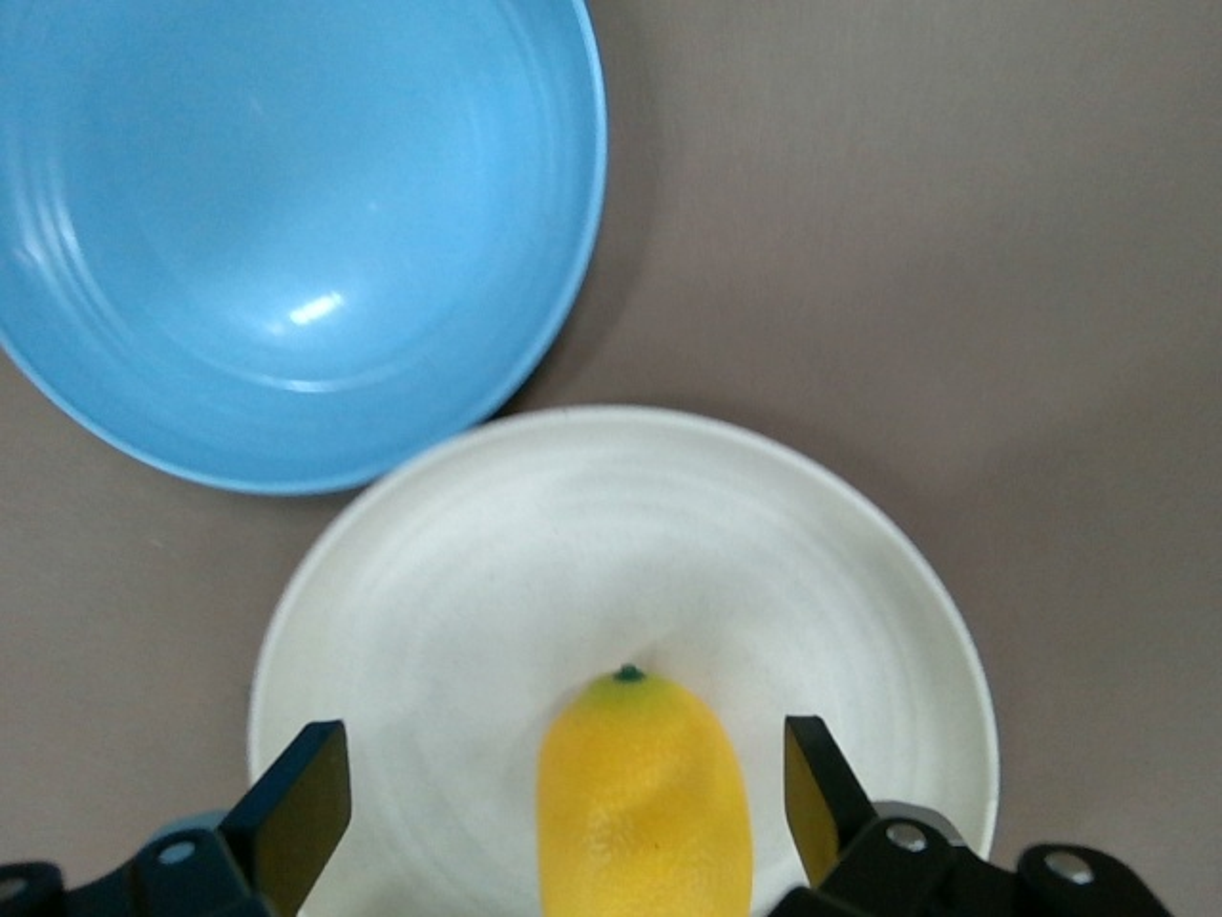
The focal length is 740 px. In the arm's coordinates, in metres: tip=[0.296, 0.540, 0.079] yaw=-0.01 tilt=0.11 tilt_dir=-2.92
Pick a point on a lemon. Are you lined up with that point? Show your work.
Lemon: at (642, 795)
Where the gripper would land: (602, 620)
Gap right in the image ≈ 0.016 m
Gap up in the image ≈ -0.020 m
Image right, in the arm's axes = (cos(yaw), sin(yaw)) = (cos(-0.01), sin(-0.01)) = (1.000, -0.010)
Image up, in the arm's axes = (-sin(yaw), cos(yaw)) = (0.010, 1.000)
Move = gap right × image right + gap up × image up = 0.016 × (1.000, -0.010) + (-0.020) × (0.010, 1.000) = (0.016, -0.020) m
New position = tip + move = (0.296, 0.540) + (0.016, -0.020) = (0.312, 0.520) m
Distance to move = √(0.016² + (-0.020)²) = 0.026 m
Lined up (within 0.02 m)? 0.026 ≥ 0.02, so no
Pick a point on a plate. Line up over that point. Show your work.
Plate: at (476, 574)
Where the gripper would land: (602, 620)
Gap right in the image ≈ -0.038 m
Gap up in the image ≈ 0.016 m
Image right, in the arm's axes = (cos(yaw), sin(yaw)) = (cos(-0.01), sin(-0.01)) = (1.000, -0.010)
Image up, in the arm's axes = (-sin(yaw), cos(yaw)) = (0.010, 1.000)
Move = gap right × image right + gap up × image up = -0.038 × (1.000, -0.010) + 0.016 × (0.010, 1.000) = (-0.038, 0.016) m
New position = tip + move = (0.296, 0.540) + (-0.038, 0.016) = (0.258, 0.556) m
Distance to move = √((-0.038)² + 0.016²) = 0.041 m
Lined up before moving (within 0.02 m)? 0.041 ≥ 0.02, so no
